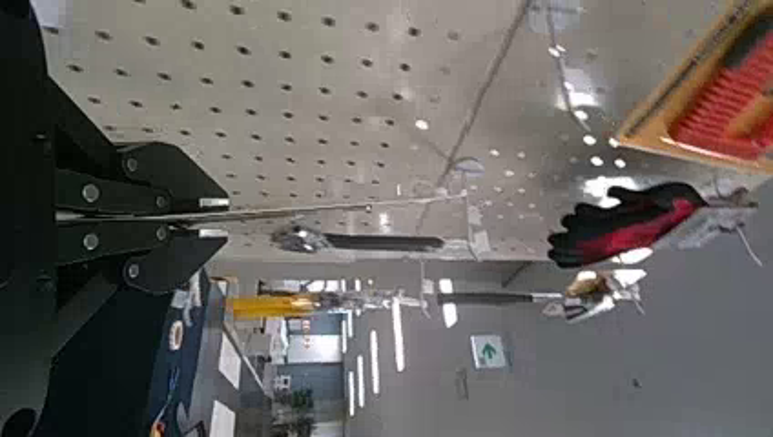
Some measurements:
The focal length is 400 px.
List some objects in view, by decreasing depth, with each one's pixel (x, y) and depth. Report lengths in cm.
1. green exit sign: [487, 350]; 283.8 cm
2. tape roll: [175, 334]; 162.0 cm
3. black and red glove: [595, 233]; 37.7 cm

